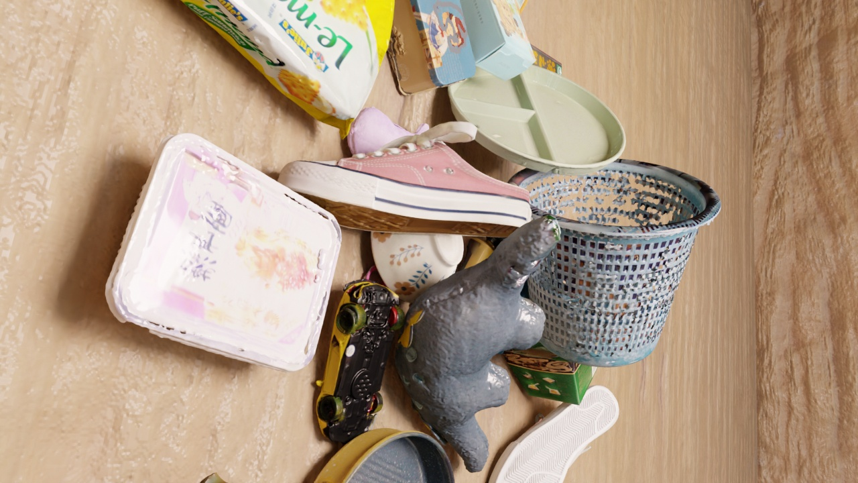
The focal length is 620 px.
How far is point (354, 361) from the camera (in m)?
0.56
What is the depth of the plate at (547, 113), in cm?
75.9
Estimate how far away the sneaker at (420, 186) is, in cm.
56.9
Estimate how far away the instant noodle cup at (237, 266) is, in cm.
46.7
